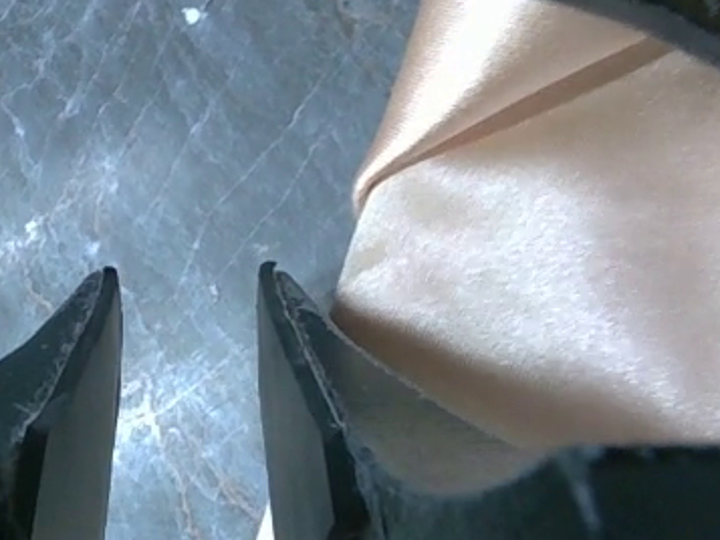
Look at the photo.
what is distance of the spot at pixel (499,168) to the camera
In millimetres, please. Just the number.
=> 135
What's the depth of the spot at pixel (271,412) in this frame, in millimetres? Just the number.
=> 127
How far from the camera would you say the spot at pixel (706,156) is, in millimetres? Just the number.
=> 123
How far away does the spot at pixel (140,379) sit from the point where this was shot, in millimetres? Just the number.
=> 188
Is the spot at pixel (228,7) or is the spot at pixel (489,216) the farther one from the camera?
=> spot at pixel (228,7)
